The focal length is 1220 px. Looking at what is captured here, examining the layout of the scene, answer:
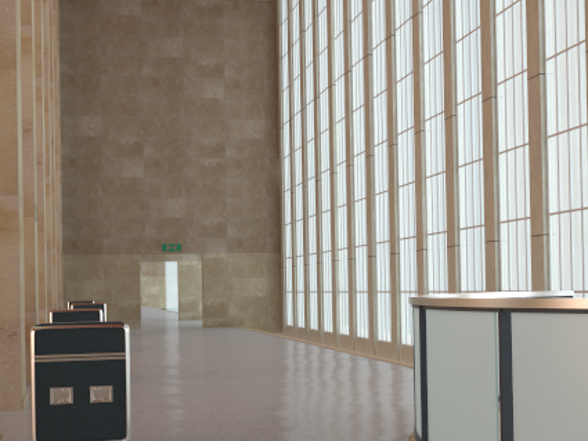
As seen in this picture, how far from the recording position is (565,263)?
2524cm

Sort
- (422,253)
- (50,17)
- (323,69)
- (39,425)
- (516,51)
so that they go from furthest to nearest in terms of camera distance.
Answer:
(323,69) > (50,17) > (422,253) > (516,51) > (39,425)

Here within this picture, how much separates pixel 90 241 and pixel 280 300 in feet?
31.8

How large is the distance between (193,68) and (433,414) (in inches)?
2020

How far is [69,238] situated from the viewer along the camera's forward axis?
2401 inches

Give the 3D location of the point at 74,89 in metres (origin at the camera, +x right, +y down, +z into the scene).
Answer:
(-10.56, -6.35, 61.43)

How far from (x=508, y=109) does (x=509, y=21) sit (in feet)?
6.79

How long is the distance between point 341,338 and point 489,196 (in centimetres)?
1920

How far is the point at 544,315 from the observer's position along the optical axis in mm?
9952

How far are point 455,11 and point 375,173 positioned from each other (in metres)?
10.4

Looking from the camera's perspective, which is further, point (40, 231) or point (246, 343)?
point (246, 343)

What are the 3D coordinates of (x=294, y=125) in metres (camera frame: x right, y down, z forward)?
(0.05, -4.53, 58.86)

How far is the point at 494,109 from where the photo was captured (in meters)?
29.5

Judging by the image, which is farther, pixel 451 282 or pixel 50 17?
pixel 50 17

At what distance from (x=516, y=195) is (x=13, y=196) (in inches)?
481

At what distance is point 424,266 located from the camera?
35.7 m

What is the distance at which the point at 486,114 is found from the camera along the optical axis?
29.9 meters

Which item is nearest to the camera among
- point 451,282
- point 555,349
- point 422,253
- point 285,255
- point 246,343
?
point 555,349

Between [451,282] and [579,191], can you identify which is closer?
[579,191]

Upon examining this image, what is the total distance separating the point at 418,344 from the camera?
44.2 feet

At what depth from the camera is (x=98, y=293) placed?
6105cm

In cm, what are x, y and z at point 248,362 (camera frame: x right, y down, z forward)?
(-115, 365, 3157)

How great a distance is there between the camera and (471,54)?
104 ft
